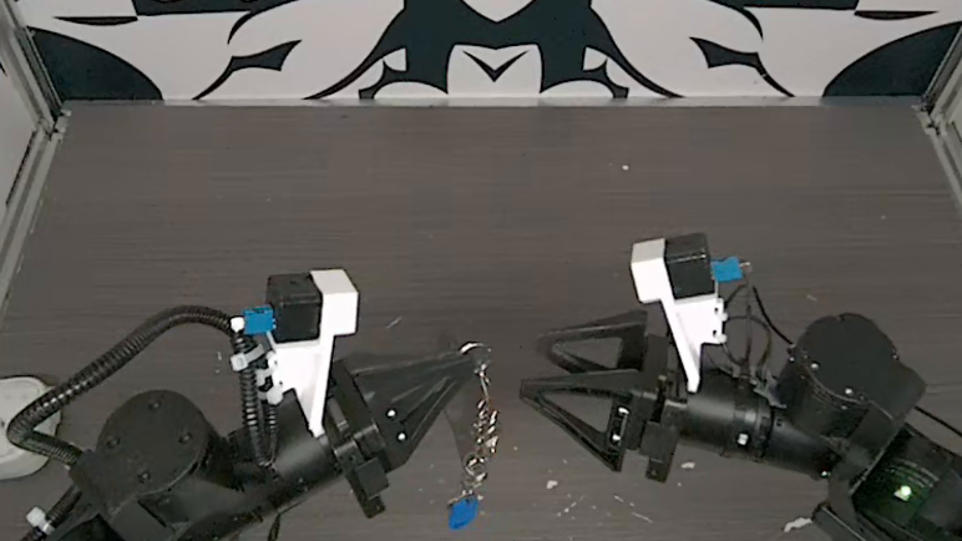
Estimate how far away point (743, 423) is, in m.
0.585
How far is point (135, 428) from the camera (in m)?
0.493
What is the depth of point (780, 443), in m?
0.584
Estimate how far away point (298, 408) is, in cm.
56.7
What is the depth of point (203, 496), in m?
0.505
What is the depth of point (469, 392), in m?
0.605
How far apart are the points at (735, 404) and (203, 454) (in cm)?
32.1
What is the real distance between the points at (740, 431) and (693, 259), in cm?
11.6
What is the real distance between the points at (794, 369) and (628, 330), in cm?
12.1
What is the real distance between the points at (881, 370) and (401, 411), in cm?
28.7
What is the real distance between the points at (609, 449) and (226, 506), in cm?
23.3
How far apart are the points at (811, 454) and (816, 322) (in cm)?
9.4
